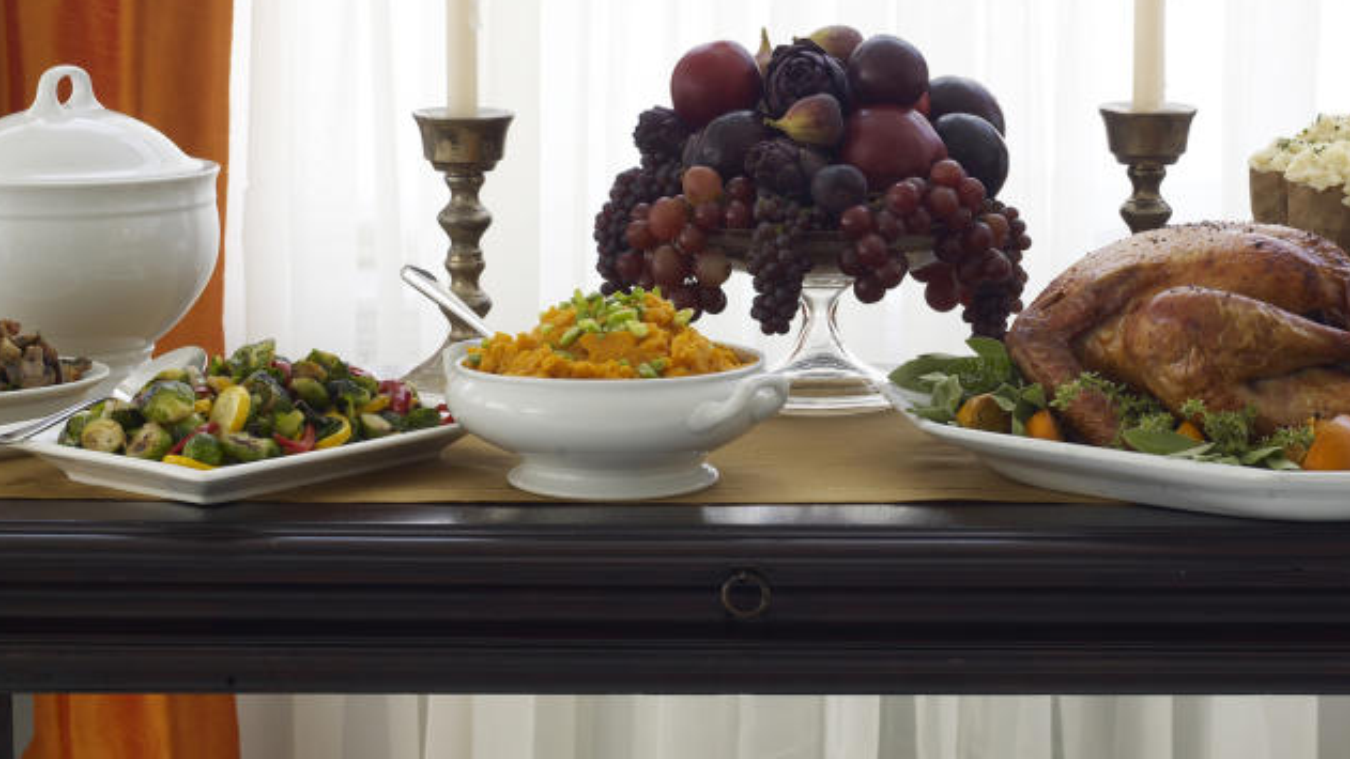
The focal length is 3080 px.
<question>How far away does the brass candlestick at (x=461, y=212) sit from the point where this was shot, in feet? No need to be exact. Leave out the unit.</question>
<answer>9</answer>
